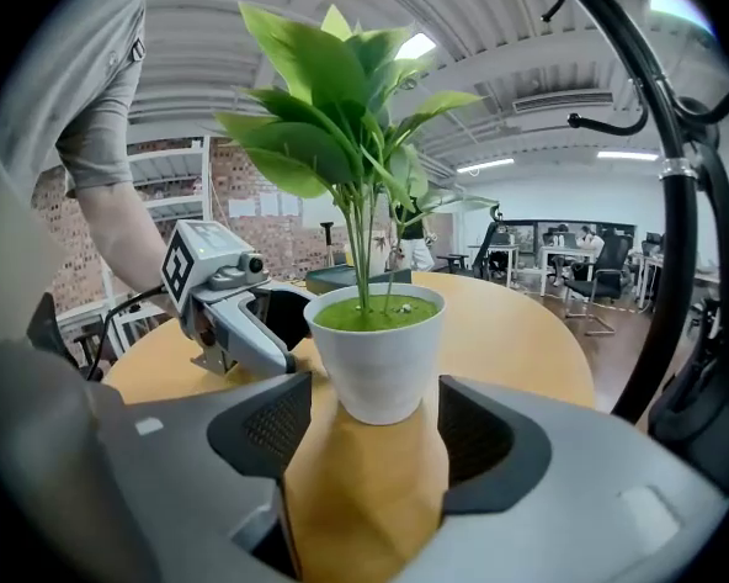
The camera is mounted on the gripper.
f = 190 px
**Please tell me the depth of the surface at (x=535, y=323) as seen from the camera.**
Close to 25.1cm.

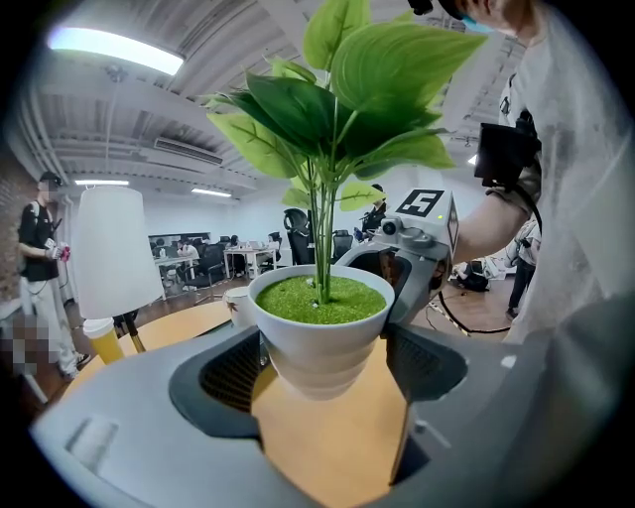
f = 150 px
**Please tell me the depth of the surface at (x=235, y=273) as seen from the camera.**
Close to 379.0cm.

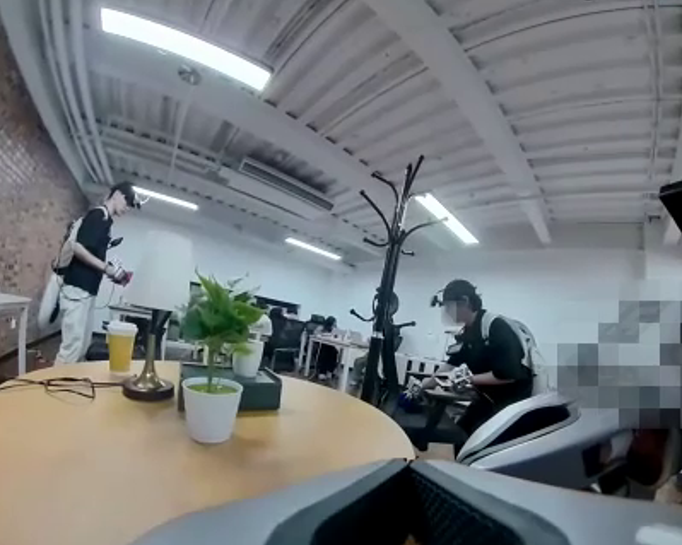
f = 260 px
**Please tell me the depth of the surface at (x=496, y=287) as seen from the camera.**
Close to 351.4cm.

